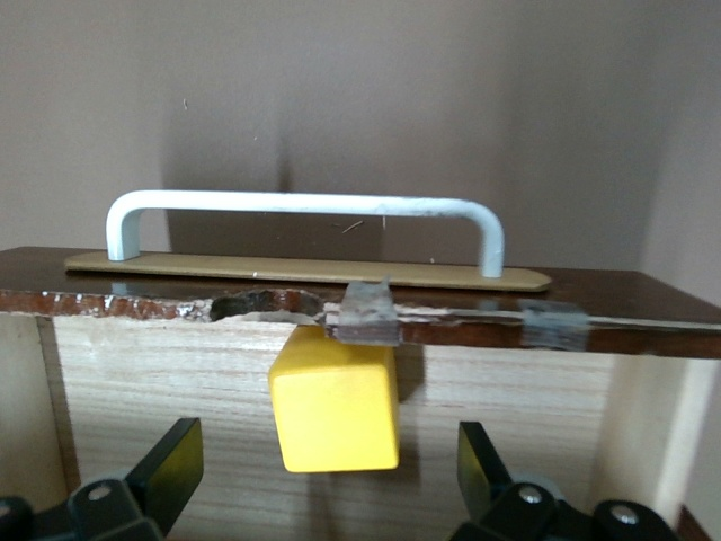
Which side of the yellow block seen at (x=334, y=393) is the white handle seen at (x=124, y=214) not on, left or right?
right
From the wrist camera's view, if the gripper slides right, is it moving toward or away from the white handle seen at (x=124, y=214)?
away from
